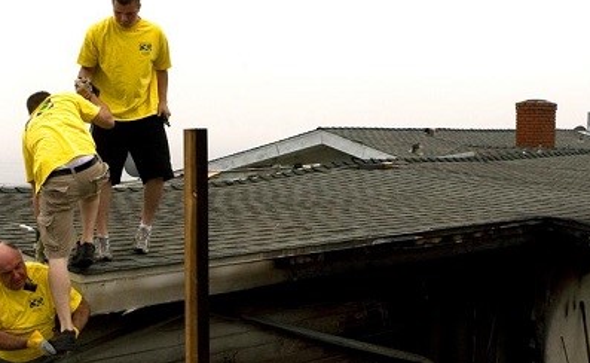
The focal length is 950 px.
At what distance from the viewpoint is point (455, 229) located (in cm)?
850

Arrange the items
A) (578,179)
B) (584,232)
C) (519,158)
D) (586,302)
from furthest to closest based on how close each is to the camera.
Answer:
(519,158), (578,179), (586,302), (584,232)

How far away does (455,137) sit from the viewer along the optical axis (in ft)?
79.3

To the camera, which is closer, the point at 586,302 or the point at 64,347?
the point at 64,347

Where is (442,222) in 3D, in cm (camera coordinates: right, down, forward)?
(138, 38, 883)

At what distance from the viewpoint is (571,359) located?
1089 cm

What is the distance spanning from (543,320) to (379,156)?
8050 mm

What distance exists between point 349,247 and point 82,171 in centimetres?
250

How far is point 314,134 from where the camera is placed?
1936cm

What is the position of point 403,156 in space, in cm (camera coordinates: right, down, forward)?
(200, -45, 1744)

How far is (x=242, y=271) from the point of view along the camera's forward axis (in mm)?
6894

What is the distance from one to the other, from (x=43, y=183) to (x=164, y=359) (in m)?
2.18

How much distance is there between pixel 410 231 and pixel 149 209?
99.9 inches

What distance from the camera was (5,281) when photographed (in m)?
5.64

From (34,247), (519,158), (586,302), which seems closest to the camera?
(34,247)

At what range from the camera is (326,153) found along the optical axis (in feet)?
64.2

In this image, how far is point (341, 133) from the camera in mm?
19783

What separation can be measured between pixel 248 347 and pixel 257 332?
0.15 m

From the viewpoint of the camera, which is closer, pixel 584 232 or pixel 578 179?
pixel 584 232

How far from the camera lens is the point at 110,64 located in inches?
262

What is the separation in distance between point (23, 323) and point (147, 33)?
2194 mm

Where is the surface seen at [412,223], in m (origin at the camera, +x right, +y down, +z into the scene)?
(1.08, 0.39, 8.67)

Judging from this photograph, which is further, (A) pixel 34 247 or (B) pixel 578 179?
(B) pixel 578 179
